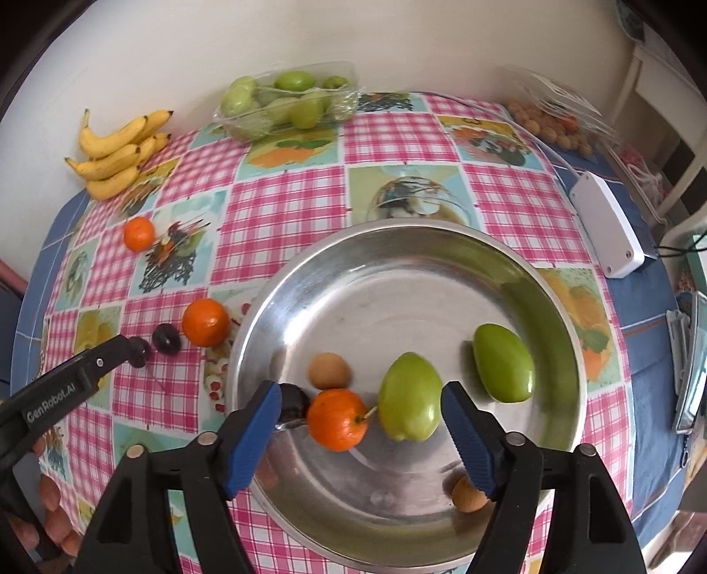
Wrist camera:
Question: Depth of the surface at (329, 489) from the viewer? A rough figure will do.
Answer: That's 15 cm.

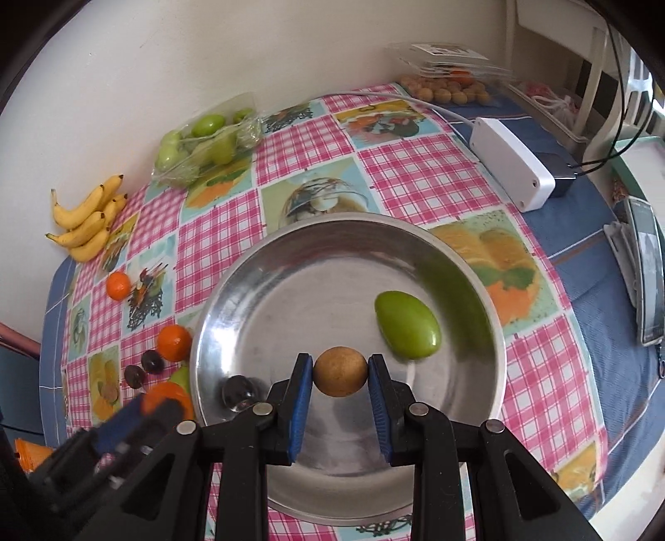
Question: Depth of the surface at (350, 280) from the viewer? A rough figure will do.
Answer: That's 21 cm.

